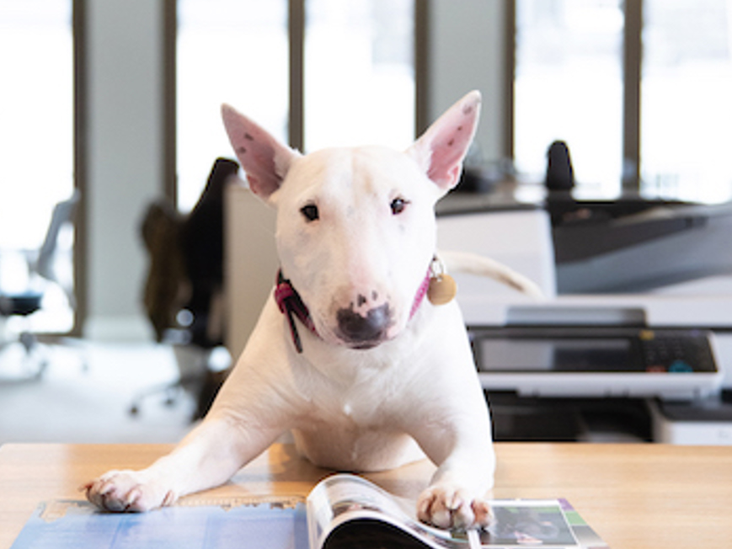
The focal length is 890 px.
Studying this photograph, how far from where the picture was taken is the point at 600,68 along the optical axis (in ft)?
23.9

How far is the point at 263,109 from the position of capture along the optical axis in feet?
23.5

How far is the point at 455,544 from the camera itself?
0.73m

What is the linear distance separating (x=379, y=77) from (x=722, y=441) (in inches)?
242

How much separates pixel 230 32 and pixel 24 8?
160cm

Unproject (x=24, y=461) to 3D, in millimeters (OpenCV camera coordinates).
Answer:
(-388, 212, 1005)

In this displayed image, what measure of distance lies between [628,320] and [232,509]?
931 millimetres

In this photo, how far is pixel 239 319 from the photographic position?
191 cm

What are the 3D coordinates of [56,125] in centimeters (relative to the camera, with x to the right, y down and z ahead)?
(-244, -118, 701)

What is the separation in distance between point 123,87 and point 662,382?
241 inches

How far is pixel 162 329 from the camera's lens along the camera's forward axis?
13.5 ft

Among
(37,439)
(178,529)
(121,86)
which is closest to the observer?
(178,529)

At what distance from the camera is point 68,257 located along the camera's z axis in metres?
7.06

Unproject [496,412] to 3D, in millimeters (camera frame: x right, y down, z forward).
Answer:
(210, 221, 1427)

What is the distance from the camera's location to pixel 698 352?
1.44 m

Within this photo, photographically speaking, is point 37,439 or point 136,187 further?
point 136,187

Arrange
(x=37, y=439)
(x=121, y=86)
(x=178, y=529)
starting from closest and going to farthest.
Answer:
(x=178, y=529), (x=37, y=439), (x=121, y=86)

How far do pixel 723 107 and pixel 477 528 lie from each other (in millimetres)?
7330

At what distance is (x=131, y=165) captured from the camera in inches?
272

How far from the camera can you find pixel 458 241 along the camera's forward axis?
156 cm

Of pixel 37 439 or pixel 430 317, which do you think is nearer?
pixel 430 317

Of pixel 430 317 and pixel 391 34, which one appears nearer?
pixel 430 317

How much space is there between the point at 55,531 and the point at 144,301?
11.3ft
